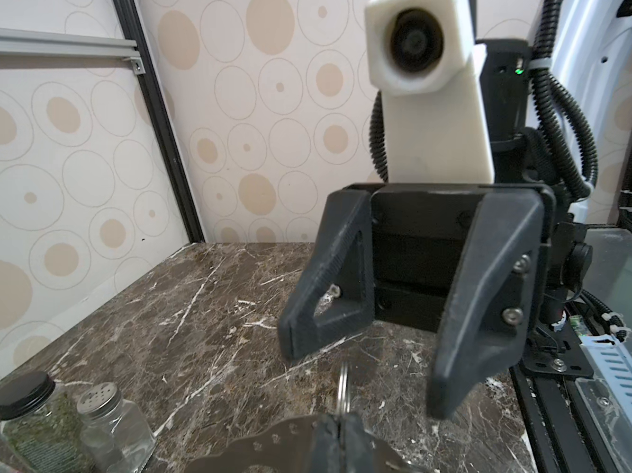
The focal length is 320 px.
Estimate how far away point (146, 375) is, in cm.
44.3
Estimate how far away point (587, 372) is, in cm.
35.2
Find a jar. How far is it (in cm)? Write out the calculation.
Location: (118, 439)
Edges: (88, 390), (140, 472)
Size in the image = √((140 - 88)² + (472 - 390)²) = 97 px
Physical size ≈ 9.3 cm
Depth = focal length × physical size / size in the image = 320 × 9.3 / 97 = 30.7 cm
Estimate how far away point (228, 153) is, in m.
0.793
